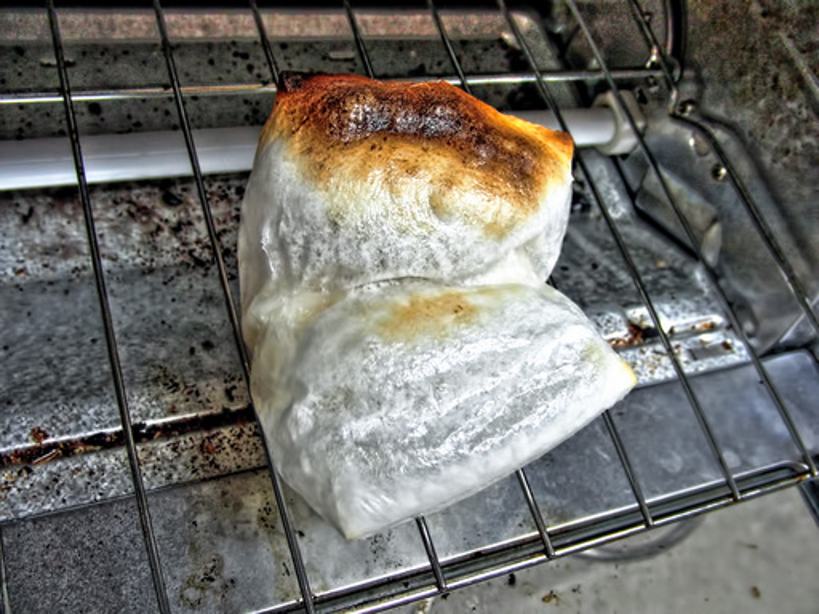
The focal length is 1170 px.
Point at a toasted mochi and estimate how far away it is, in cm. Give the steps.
Pixel: (408, 296)
Edge pixels: (376, 82), (437, 507)
Size in the image = √((437 − 376)² + (507 − 82)²) = 429 px
Actual size ≈ 7.5 cm
Distance from the camera = focal length × actual size / size in the image = 1170 × 7.5 / 429 = 20.5 cm
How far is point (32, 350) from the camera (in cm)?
24.3
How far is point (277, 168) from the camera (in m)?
0.209
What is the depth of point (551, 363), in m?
0.204
